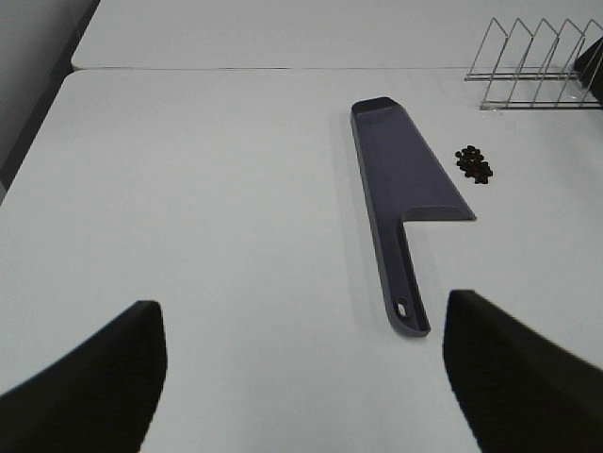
### Who's closer to the camera, the spot at (370, 435) or the beans seen at (473, 163)?
The spot at (370, 435)

### How far into the scene is the spot at (144, 192), counting from the camera? Use inches. No need to be exact. Spell it out.
Eighteen inches

### Can you tell how much farther the camera is from the spot at (562, 134) than from the spot at (136, 388)? Use inches. No need to be exact. Spell it out.
Seventeen inches

### Give me the range from the camera to the spot at (469, 269). Use inches. No need to be exact. Spell it out.
Sixteen inches

